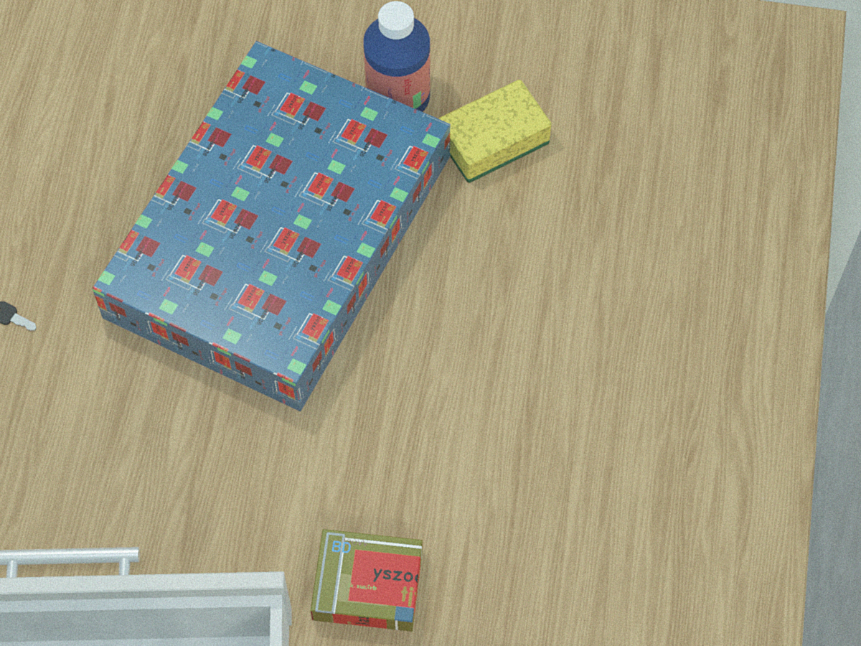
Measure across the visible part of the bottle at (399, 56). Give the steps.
True size ≈ 5.7 cm
Edge pixels: (364, 56), (430, 56)
Apparent size = 430 − 364 = 66 px
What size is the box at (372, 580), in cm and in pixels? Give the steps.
True size ≈ 8.1 cm
Edge pixels: (315, 574), (417, 585)
Apparent size = √((417 − 315)² + (585 − 574)²) = 103 px
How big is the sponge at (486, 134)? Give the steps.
True size ≈ 9.0 cm
Edge pixels: (450, 152), (541, 108)
Apparent size = √((541 − 450)² + (152 − 108)²) = 101 px
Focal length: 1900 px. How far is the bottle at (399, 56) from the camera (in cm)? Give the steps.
Depth = focal length × true size / apparent size = 1900 × 5.7 / 66 = 164.1 cm
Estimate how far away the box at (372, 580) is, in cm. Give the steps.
Depth = focal length × true size / apparent size = 1900 × 8.1 / 103 = 149.4 cm
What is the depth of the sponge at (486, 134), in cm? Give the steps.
Depth = focal length × true size / apparent size = 1900 × 9.0 / 101 = 169.3 cm
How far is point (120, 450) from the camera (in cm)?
157.2
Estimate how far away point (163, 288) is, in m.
1.575
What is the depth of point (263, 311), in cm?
156.6
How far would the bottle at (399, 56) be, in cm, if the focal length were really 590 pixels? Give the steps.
Depth = focal length × true size / apparent size = 590 × 5.7 / 66 = 51.0 cm
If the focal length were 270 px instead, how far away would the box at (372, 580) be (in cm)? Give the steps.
Depth = focal length × true size / apparent size = 270 × 8.1 / 103 = 21.2 cm
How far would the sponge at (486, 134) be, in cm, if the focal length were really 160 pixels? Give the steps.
Depth = focal length × true size / apparent size = 160 × 9.0 / 101 = 14.3 cm
